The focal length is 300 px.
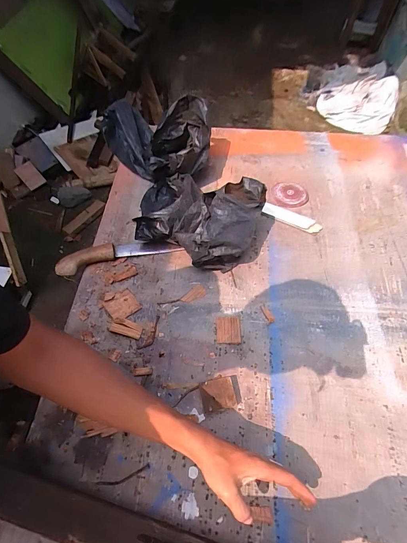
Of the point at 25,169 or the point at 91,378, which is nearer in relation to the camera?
the point at 91,378

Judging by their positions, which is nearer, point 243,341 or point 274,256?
point 243,341

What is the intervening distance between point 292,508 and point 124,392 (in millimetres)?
314

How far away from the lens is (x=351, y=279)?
0.66 m

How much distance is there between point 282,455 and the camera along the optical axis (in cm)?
44.9

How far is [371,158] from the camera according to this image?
0.90 metres

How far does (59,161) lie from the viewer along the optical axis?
6.354ft

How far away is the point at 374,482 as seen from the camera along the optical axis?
42.9 centimetres

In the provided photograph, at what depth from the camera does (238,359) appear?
54.7cm

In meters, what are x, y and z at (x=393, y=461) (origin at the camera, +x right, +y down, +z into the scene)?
(0.302, 0.303, 0.448)

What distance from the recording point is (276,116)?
2345mm

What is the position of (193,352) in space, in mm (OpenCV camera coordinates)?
(-21, 158, 554)

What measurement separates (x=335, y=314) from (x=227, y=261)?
245mm

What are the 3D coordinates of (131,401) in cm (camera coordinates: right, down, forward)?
(-9.1, 16.2, 34.8)

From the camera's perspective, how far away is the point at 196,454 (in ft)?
1.16

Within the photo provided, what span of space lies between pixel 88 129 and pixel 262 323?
6.649ft

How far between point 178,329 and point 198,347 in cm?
5.6

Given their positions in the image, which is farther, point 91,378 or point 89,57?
point 89,57

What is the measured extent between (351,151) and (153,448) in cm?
92.0

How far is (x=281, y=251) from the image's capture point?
2.341 ft

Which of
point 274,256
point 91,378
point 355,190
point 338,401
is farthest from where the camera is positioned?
point 355,190

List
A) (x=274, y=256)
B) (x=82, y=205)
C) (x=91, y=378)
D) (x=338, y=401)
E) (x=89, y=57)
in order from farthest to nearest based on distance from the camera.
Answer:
1. (x=89, y=57)
2. (x=82, y=205)
3. (x=274, y=256)
4. (x=338, y=401)
5. (x=91, y=378)

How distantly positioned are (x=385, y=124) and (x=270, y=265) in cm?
231.9
